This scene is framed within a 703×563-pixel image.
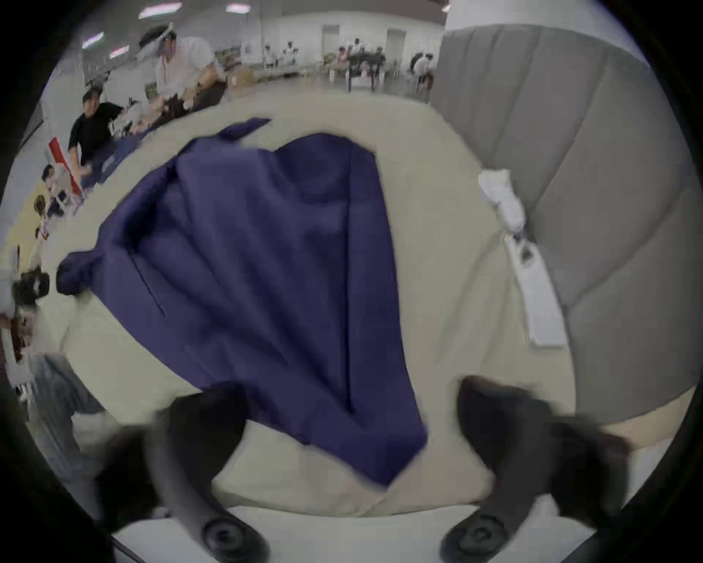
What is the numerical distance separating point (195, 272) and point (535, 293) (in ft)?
1.308

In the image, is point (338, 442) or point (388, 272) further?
point (388, 272)

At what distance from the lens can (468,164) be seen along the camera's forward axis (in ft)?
1.147

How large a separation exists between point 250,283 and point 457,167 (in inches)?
15.90

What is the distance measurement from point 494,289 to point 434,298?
0.082 metres

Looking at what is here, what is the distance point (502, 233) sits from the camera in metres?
0.247

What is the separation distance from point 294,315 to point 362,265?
7.8 cm

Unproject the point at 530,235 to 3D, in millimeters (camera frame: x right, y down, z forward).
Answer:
(281, -74, 243)

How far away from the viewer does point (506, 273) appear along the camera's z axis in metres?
0.212

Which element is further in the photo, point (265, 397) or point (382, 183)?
point (382, 183)

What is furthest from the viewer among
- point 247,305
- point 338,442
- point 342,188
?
point 342,188

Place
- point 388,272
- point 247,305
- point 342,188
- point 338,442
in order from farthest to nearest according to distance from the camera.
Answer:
point 342,188 → point 388,272 → point 247,305 → point 338,442

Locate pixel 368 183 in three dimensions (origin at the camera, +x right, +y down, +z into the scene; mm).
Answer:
(23, -131, 258)

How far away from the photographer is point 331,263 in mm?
200

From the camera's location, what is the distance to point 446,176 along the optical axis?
1.006 feet

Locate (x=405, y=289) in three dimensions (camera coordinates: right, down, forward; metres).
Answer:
(0.052, 0.007, 0.195)

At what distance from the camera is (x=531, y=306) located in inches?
7.27

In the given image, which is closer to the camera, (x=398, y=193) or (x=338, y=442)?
(x=338, y=442)

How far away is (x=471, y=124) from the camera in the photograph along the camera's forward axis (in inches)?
14.52

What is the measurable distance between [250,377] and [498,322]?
9.45 inches

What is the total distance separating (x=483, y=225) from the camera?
25.2cm

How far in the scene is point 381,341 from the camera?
6.68 inches

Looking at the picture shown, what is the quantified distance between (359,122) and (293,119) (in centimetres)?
17.0
